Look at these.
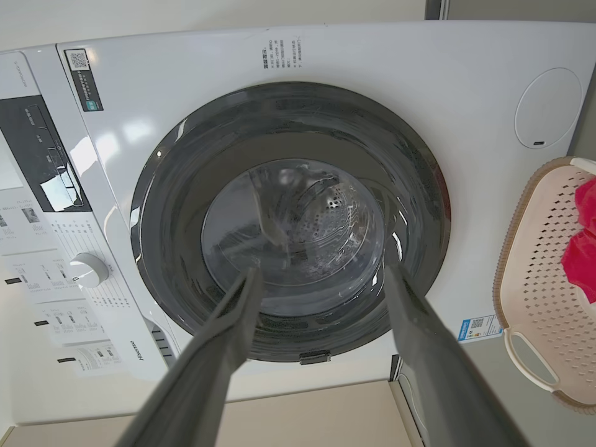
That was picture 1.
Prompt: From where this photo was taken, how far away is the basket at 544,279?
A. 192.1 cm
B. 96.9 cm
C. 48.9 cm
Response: C

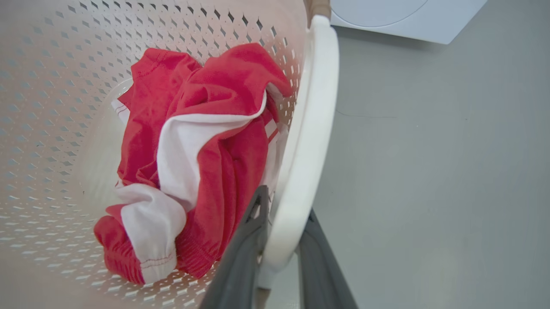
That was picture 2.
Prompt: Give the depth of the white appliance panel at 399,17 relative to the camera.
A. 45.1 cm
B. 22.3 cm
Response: B

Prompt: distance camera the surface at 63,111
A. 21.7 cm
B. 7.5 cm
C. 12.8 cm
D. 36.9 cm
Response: A

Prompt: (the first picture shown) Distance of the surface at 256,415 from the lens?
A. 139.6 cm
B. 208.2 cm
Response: A

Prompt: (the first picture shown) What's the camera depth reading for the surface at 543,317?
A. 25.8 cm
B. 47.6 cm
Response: B

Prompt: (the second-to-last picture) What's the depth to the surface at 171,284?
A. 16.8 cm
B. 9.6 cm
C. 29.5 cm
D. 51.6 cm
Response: D

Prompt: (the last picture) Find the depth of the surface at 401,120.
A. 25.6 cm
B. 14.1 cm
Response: A

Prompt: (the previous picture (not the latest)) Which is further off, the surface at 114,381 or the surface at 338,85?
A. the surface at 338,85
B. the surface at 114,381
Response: B

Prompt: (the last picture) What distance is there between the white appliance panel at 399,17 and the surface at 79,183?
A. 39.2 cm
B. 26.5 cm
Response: A

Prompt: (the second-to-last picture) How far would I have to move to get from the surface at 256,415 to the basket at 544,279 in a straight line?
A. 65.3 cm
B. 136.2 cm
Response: B

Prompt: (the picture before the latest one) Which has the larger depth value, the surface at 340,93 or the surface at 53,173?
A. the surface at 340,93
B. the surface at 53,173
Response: B

